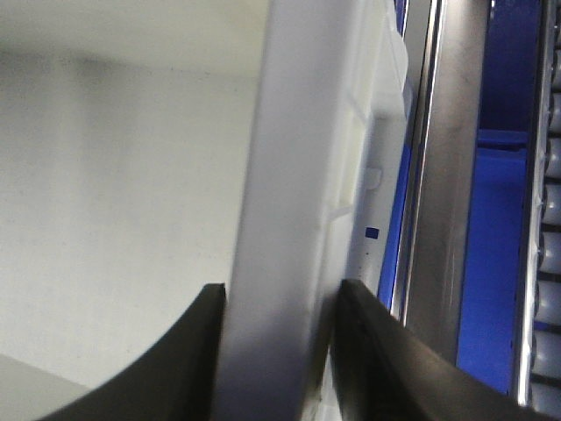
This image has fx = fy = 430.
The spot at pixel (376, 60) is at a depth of 127 mm.
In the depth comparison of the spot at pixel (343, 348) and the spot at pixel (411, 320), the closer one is the spot at pixel (343, 348).
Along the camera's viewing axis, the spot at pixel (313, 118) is 81 mm out.
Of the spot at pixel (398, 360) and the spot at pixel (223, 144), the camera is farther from the spot at pixel (223, 144).
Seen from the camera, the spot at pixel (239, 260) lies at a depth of 83 mm.
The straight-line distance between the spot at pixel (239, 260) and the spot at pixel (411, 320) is 255 mm.
